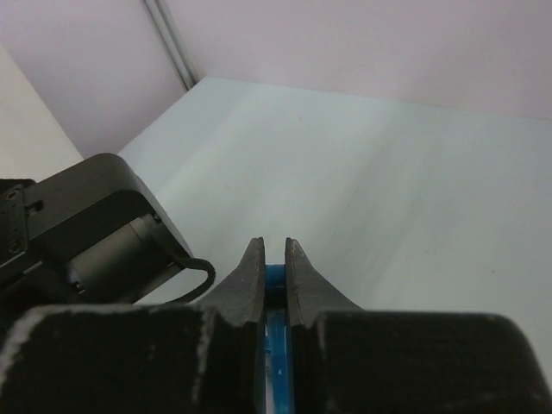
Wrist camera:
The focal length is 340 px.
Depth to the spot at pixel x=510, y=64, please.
Approximately 15.4 inches.

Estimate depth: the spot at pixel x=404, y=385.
Approximately 1.2 inches.

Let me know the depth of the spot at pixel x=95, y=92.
Approximately 23.5 inches.

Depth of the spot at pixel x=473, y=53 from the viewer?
Approximately 15.9 inches.

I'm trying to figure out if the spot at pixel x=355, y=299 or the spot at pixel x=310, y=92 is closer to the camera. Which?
The spot at pixel x=355, y=299.

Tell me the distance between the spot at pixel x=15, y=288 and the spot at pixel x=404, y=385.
Approximately 6.0 inches.

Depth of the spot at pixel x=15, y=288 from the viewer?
Approximately 5.1 inches.

